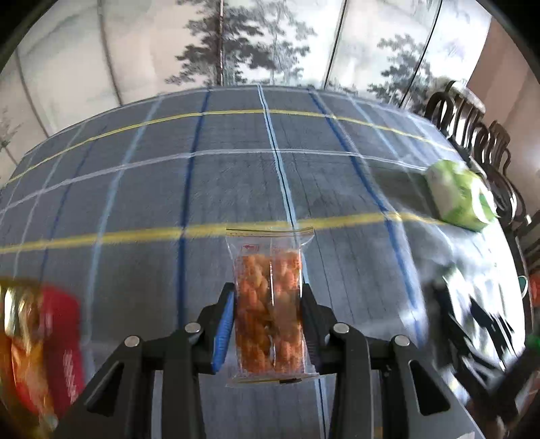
- depth of the plaid tablecloth at (135, 189)
In centimeters, please. No need to be exact.
- I'd estimate 20 cm.
- depth of the spot at (135, 174)
In centimeters, please. No need to be exact.
- I'd estimate 21 cm.
- depth of the spot at (212, 275)
In centimeters, please. No need to be exact.
- I'd estimate 16 cm.
- depth of the spot at (146, 286)
In centimeters, please. No need to be exact.
- I'd estimate 15 cm.
- depth of the spot at (417, 231)
In centimeters, please. No need to be exact.
- I'd estimate 20 cm.
- depth of the spot at (439, 202)
In centimeters, please. No need to be exact.
- I'd estimate 22 cm.
- Does the camera see the spot at (376, 129) at a greater distance than the spot at (208, 249)?
- yes
- How far does the plaid tablecloth at (135, 189) sit from the spot at (146, 286) in centimeters? No need to be exact.
- Roughly 12 cm in a straight line.
